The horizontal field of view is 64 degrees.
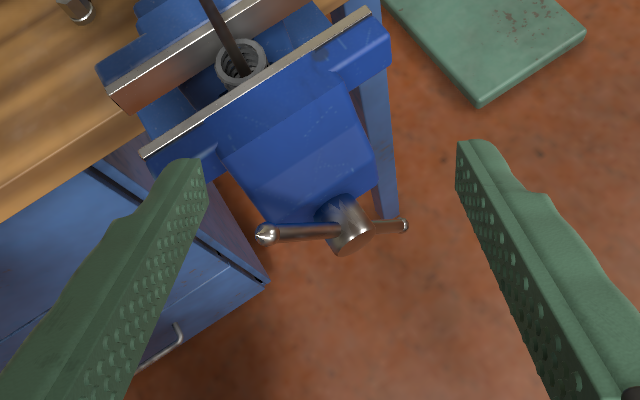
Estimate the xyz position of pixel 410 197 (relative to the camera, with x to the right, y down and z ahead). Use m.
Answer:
(0.225, -0.006, 1.285)

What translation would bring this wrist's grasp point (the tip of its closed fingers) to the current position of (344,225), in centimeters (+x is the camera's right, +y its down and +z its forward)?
(1.2, 2.4, 13.4)

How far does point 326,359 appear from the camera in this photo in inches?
46.86

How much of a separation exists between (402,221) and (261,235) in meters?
0.153

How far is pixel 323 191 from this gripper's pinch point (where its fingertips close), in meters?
0.134

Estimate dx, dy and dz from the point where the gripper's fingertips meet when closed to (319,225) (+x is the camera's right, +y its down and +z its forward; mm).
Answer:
(-3, 23, 118)

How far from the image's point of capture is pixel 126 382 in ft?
0.343

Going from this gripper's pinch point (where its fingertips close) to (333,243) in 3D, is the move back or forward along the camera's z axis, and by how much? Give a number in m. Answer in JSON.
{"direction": "forward", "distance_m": 0.138}

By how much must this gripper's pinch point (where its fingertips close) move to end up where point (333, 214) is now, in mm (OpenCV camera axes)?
(5, 17, 138)

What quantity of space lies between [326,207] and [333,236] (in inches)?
0.79

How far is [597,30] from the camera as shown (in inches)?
53.12

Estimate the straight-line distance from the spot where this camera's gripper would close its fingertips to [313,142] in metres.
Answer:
0.113

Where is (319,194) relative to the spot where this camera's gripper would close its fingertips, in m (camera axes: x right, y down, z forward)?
(-0.003, 0.006, 0.134)

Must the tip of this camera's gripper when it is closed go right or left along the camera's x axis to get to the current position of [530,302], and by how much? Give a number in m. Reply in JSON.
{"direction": "right", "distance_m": 0.038}

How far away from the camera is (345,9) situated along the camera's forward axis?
54.7 cm

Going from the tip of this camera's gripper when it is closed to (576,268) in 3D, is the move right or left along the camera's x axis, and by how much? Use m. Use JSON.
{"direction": "right", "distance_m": 0.047}

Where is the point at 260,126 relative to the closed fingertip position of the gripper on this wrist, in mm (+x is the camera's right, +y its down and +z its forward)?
(-33, -28, 92)

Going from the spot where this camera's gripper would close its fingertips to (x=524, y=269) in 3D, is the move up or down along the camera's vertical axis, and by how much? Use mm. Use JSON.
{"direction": "down", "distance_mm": 23}

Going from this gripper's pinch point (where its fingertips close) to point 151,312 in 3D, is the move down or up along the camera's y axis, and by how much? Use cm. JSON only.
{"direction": "down", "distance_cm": 3.5}
